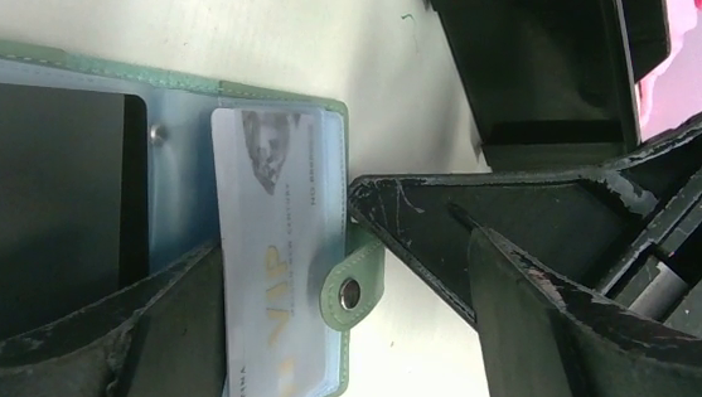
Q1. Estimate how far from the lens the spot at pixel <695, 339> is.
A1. 8 centimeters

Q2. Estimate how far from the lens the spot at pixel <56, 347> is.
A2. 8 centimeters

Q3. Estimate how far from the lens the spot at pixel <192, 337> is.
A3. 11 centimeters

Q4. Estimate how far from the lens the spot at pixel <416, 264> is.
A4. 17 centimeters

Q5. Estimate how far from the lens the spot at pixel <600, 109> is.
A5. 23 centimeters

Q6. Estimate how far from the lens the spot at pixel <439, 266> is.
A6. 17 centimeters

